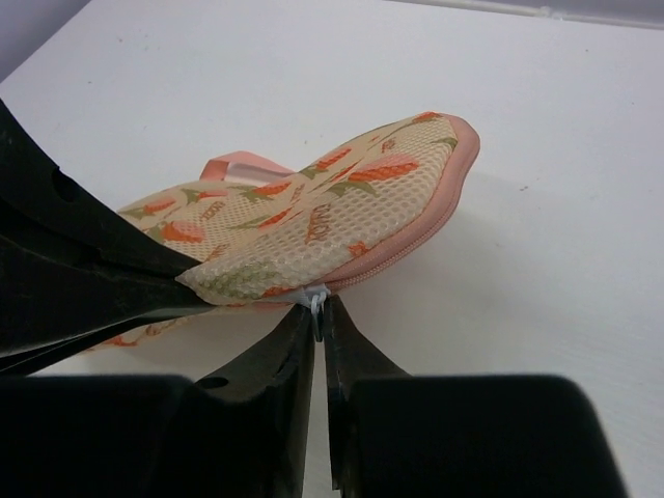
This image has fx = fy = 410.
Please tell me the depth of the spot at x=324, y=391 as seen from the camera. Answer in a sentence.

I'd estimate 0.253m.

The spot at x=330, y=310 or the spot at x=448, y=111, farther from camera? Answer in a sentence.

The farther one is the spot at x=448, y=111.

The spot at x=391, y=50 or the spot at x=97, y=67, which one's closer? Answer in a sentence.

The spot at x=391, y=50 is closest.

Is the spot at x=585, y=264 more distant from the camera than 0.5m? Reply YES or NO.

NO.

